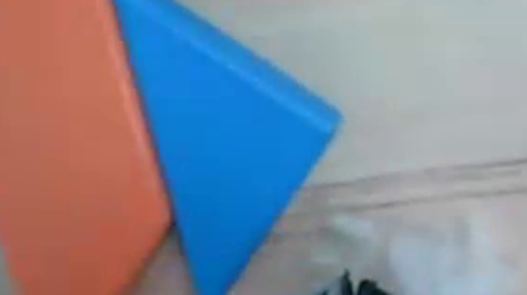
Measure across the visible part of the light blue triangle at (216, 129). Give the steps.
Physical size ≈ 2.2 cm
Opposite edges: (155, 146), (322, 100)
Apparent size = √((322 - 155)² + (146 - 100)²) = 173 px
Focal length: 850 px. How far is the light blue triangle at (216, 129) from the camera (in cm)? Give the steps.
Distance = focal length × physical size / apparent size = 850 × 2.2 / 173 = 10.8 cm
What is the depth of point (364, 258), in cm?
12.4
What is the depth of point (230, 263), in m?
0.118
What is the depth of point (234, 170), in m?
0.112
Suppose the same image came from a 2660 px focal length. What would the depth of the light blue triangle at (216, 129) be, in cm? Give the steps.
Distance = focal length × physical size / apparent size = 2660 × 2.2 / 173 = 33.8 cm
